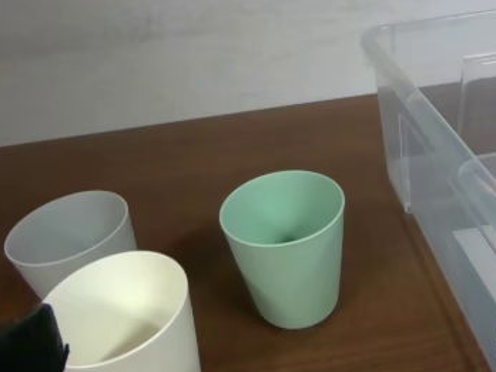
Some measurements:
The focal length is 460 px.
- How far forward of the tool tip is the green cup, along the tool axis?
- About 8.2 in.
